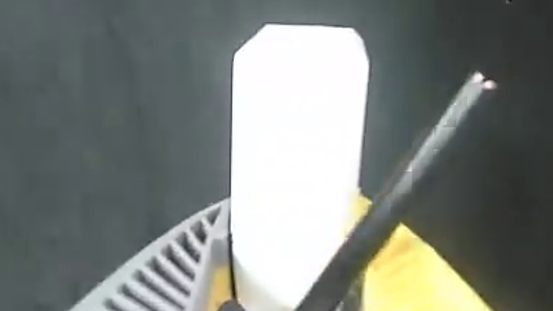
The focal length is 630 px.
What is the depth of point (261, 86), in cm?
10.8
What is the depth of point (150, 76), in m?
0.216
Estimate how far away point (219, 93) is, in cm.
21.3
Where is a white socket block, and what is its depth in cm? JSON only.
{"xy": [299, 75], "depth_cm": 10.6}
